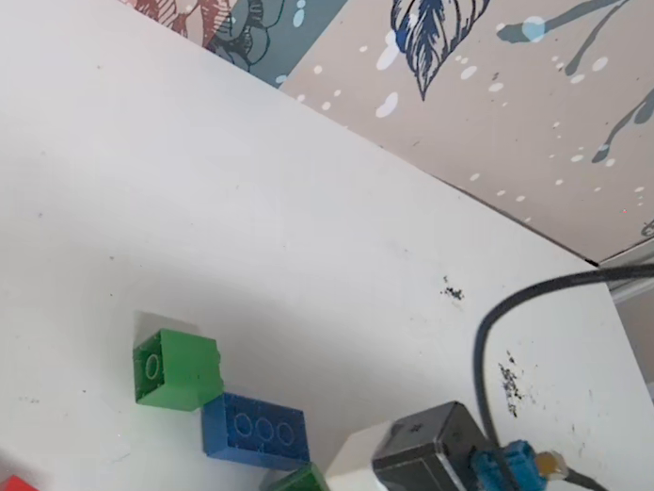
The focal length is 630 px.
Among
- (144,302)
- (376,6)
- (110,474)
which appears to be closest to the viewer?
(110,474)

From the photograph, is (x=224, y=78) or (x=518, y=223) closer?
(x=224, y=78)

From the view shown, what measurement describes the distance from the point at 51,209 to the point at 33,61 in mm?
112

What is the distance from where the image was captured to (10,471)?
269mm

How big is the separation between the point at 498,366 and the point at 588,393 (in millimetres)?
153

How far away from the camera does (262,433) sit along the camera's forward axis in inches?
14.80

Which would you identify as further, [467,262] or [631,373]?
[631,373]

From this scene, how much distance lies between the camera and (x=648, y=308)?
0.970 metres

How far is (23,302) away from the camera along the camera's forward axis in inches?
12.39

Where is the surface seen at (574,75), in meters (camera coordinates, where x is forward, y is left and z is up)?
(0.728, -0.220, 0.150)

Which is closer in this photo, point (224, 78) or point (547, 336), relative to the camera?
point (224, 78)

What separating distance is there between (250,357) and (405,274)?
0.226 meters

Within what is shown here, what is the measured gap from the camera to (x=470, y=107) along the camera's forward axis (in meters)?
0.731

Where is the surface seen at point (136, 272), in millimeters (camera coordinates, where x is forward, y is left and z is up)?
(385, 118, -16)

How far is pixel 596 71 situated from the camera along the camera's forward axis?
0.731m

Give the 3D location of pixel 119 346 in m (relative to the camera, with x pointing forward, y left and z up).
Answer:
(0.349, 0.118, -0.054)

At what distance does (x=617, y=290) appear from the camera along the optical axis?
3.277ft

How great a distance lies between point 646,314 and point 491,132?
0.359 metres

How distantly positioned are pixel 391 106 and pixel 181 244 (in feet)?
1.129

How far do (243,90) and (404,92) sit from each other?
189 mm

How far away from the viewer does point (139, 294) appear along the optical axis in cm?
37.9

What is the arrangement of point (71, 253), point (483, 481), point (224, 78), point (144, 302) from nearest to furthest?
point (483, 481) → point (71, 253) → point (144, 302) → point (224, 78)

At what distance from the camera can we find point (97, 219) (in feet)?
1.249
